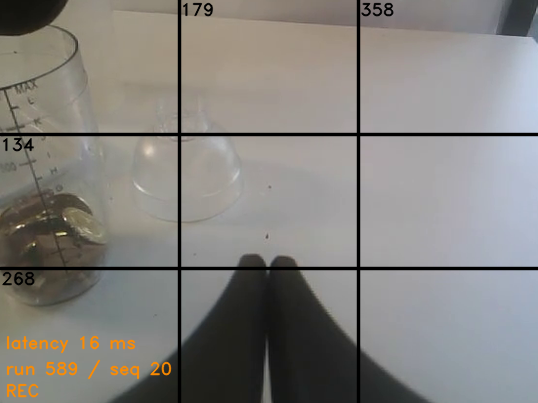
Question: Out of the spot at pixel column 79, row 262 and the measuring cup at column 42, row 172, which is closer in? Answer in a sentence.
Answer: The measuring cup at column 42, row 172 is the nearer one.

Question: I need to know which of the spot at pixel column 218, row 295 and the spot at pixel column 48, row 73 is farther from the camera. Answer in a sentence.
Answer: The spot at pixel column 218, row 295 sits farther back.

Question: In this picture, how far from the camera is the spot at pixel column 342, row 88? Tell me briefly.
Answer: Maybe 548 millimetres.

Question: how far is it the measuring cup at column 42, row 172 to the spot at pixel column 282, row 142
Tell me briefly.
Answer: approx 253 millimetres

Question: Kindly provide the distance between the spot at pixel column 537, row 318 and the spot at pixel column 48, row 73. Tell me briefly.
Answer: Around 306 millimetres.

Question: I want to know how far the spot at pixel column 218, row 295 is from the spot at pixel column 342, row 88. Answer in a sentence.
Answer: They're about 325 millimetres apart.

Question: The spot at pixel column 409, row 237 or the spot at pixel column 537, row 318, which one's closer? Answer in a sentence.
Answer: It's the spot at pixel column 537, row 318.

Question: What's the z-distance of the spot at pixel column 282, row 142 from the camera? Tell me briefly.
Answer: Looks like 454 millimetres.

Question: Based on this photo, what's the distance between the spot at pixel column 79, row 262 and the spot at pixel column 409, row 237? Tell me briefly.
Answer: Around 227 millimetres.

